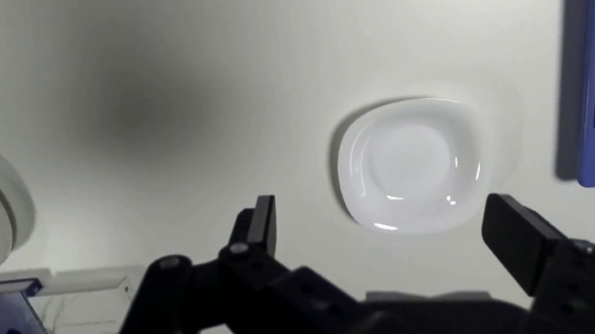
Question: The spot at pixel <463, 262> is how far from the camera? Measure in millimetres.
Answer: 643 millimeters

Question: How far does the spot at pixel <365, 160> lie from the point of view of this shot? Measure in millimetres.
Answer: 577 millimeters

Question: What's the as-the-crow-flies distance from the spot at pixel <365, 160> to the spot at pixel <377, 289>? Measure in millimetres.
Answer: 258 millimeters

Question: The spot at pixel <41, 278> vs the spot at pixel <262, 129>: is the first one farther from the camera? (yes/no)
Answer: Yes

Question: What margin of depth does the spot at pixel <377, 289> have over the spot at pixel <399, 103>? Measure in millimetres.
Answer: 162 millimeters

Question: The spot at pixel <455, 270> — depth? Measure in millimetres.
Answer: 652 millimeters

